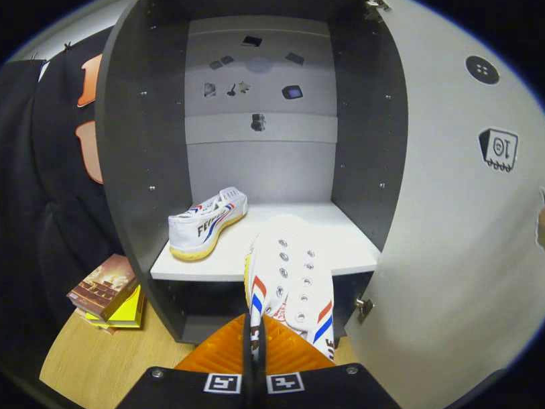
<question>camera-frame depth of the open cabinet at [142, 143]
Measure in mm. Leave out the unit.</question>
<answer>264</answer>
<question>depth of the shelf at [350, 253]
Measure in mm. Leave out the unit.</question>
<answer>321</answer>
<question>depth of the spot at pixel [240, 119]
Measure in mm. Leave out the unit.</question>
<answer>456</answer>
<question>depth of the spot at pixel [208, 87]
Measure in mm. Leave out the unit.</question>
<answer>418</answer>
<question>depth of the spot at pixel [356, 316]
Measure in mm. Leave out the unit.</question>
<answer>314</answer>
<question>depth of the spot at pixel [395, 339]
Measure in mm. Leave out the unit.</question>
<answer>198</answer>
